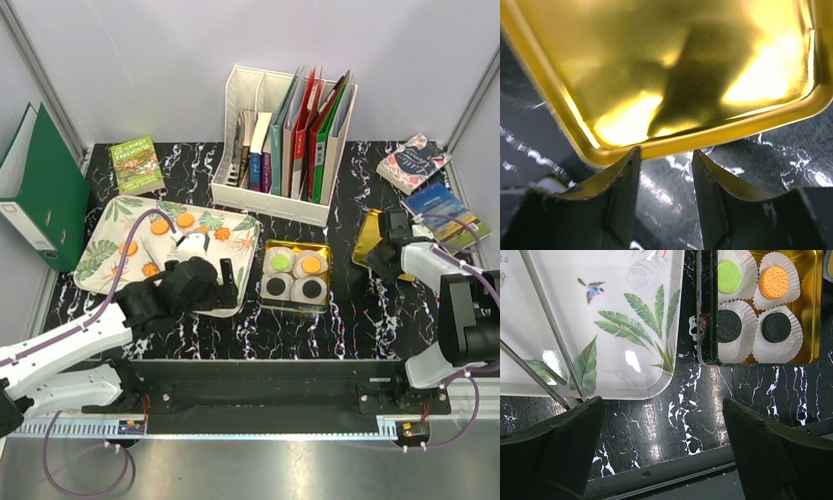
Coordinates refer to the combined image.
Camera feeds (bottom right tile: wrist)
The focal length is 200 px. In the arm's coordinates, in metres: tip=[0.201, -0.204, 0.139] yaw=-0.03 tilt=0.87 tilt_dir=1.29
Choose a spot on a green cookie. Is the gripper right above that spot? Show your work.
Green cookie: at (729, 277)
Where the gripper would land: (638, 388)
Offset right in the picture ≈ 0.125 m
Offset up in the picture ≈ 0.158 m
Picture right, in the arm's axes = (cos(yaw), sin(yaw)) = (cos(-0.03), sin(-0.03)) = (1.000, -0.030)
Picture up, in the arm's axes = (-sin(yaw), cos(yaw)) = (0.030, 1.000)
Move = offset right · picture right + offset up · picture up = 0.125 · (1.000, -0.030) + 0.158 · (0.030, 1.000) = (0.130, 0.154) m
Target = tip + move = (0.201, -0.204) + (0.130, 0.154) = (0.331, -0.050) m
Distance to move = √(0.130² + 0.154²) = 0.202 m
Lined up (within 0.02 m)? 0.202 ≥ 0.02, so no
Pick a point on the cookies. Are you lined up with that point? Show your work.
Cookies: at (777, 327)
Where the gripper would land: (638, 388)
Offset right in the picture ≈ 0.207 m
Offset up in the picture ≈ 0.093 m
Picture right, in the arm's axes = (cos(yaw), sin(yaw)) = (cos(-0.03), sin(-0.03)) = (1.000, -0.030)
Picture up, in the arm's axes = (-sin(yaw), cos(yaw)) = (0.030, 1.000)
Move = offset right · picture right + offset up · picture up = 0.207 · (1.000, -0.030) + 0.093 · (0.030, 1.000) = (0.210, 0.087) m
Target = tip + move = (0.201, -0.204) + (0.210, 0.087) = (0.411, -0.117) m
Distance to move = √(0.210² + 0.087²) = 0.227 m
Lined up (within 0.02 m)? 0.227 ≥ 0.02, so no
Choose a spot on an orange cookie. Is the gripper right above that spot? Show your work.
Orange cookie: at (773, 282)
Where the gripper would land: (638, 388)
Offset right in the picture ≈ 0.197 m
Offset up in the picture ≈ 0.160 m
Picture right, in the arm's axes = (cos(yaw), sin(yaw)) = (cos(-0.03), sin(-0.03)) = (1.000, -0.030)
Picture up, in the arm's axes = (-sin(yaw), cos(yaw)) = (0.030, 1.000)
Move = offset right · picture right + offset up · picture up = 0.197 · (1.000, -0.030) + 0.160 · (0.030, 1.000) = (0.202, 0.154) m
Target = tip + move = (0.201, -0.204) + (0.202, 0.154) = (0.403, -0.050) m
Distance to move = √(0.202² + 0.154²) = 0.254 m
Lined up (within 0.02 m)? 0.254 ≥ 0.02, so no
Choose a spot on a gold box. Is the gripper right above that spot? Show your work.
Gold box: at (811, 313)
Where the gripper would land: (638, 388)
Offset right in the picture ≈ 0.248 m
Offset up in the picture ≈ 0.113 m
Picture right, in the arm's axes = (cos(yaw), sin(yaw)) = (cos(-0.03), sin(-0.03)) = (1.000, -0.030)
Picture up, in the arm's axes = (-sin(yaw), cos(yaw)) = (0.030, 1.000)
Move = offset right · picture right + offset up · picture up = 0.248 · (1.000, -0.030) + 0.113 · (0.030, 1.000) = (0.251, 0.106) m
Target = tip + move = (0.201, -0.204) + (0.251, 0.106) = (0.452, -0.098) m
Distance to move = √(0.251² + 0.106²) = 0.272 m
Lined up (within 0.02 m)? 0.272 ≥ 0.02, so no
